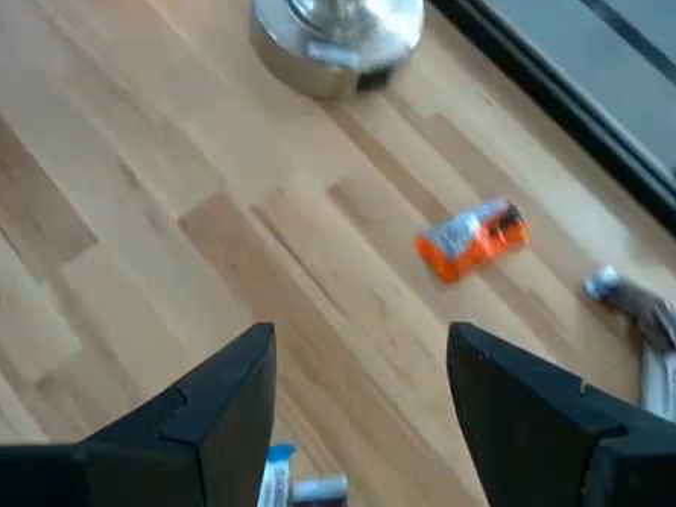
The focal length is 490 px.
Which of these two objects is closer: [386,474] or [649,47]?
[386,474]

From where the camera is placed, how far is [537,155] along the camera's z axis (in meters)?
0.38

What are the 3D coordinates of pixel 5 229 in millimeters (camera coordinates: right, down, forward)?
(-209, -15, 302)

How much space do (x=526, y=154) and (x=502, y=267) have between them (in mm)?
97

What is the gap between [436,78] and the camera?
0.39m

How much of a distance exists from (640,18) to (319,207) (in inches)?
74.02

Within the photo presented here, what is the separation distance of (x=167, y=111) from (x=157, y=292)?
131 mm

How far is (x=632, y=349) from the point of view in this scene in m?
0.34

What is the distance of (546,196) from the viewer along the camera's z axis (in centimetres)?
37.2

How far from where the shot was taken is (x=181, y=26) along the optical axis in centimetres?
36.9

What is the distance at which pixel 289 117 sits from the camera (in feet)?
1.18

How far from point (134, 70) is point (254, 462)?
343 mm

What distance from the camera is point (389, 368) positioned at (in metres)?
0.31

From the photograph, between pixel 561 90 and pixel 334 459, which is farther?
pixel 561 90

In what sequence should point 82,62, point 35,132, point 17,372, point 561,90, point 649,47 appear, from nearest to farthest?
point 17,372 → point 35,132 → point 82,62 → point 561,90 → point 649,47

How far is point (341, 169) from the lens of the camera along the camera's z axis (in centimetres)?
35.2

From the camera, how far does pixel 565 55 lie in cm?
159.7

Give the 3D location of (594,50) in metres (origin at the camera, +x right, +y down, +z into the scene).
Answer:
(0.832, -0.658, 1.622)

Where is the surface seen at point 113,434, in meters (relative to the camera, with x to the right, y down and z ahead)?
(-0.028, 0.022, 0.059)

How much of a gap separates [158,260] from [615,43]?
1828 mm

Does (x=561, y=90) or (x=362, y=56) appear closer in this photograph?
(x=362, y=56)

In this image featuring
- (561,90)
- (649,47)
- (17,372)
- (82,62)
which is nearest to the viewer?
(17,372)
